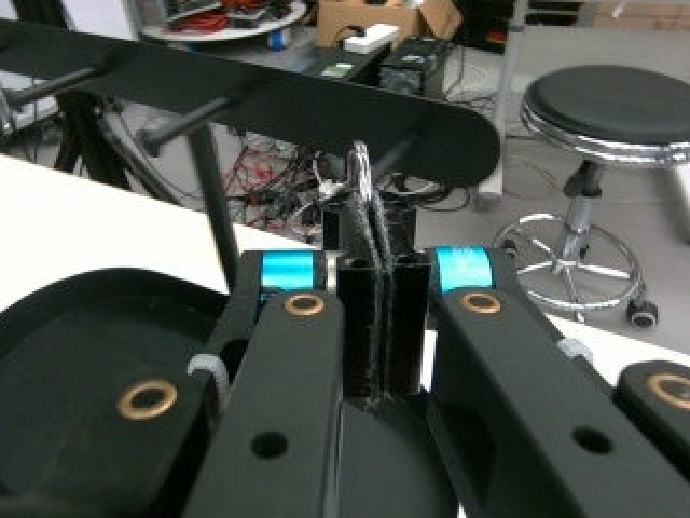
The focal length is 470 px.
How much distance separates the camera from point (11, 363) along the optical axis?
0.297m

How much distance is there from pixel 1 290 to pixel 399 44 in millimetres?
1606

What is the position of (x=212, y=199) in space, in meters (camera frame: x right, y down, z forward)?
(-0.062, -0.028, 0.217)

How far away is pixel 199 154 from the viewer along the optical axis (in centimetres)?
20.1

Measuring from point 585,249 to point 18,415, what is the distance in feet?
4.142

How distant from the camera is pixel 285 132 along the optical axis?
6.51 inches

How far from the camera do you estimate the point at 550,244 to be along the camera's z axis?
1.287 meters

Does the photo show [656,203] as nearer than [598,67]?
No

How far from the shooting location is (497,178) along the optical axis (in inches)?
58.97

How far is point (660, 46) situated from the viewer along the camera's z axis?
1.384 metres

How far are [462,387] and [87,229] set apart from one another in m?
0.419

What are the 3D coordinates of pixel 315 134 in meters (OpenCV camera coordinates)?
(-0.010, -0.042, 0.160)

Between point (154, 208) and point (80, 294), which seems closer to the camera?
point (80, 294)

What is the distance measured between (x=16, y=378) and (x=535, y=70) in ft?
5.560

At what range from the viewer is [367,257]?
9.0 centimetres

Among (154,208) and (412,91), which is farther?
(412,91)

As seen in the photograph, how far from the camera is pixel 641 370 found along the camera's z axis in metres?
0.063

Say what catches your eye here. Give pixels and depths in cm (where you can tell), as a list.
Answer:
- thin metal ring (361,171)
- round stool (617,102): 83.2 cm
